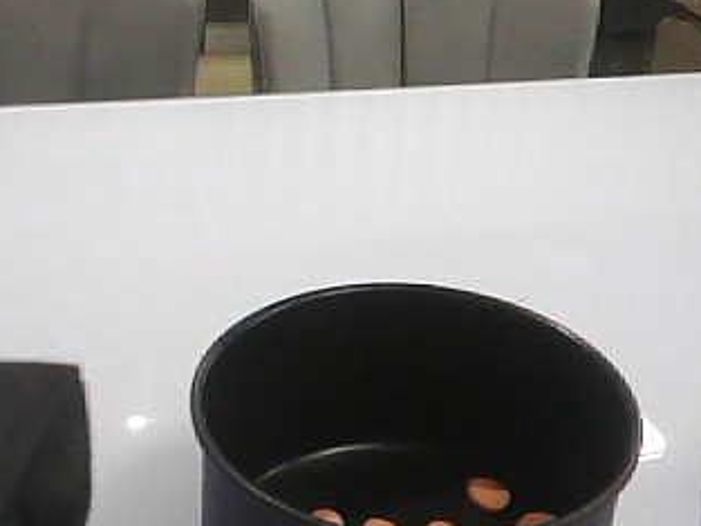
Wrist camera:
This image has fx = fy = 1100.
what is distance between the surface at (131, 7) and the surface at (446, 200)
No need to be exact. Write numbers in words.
Sixty-four centimetres.
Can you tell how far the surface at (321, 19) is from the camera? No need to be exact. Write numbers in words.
One hundred thirty-five centimetres.
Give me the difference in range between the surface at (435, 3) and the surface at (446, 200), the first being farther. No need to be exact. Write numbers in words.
Sixty-four centimetres.
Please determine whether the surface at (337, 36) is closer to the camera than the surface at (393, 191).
No.
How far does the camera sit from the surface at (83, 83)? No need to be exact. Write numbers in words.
One hundred thirty-two centimetres.
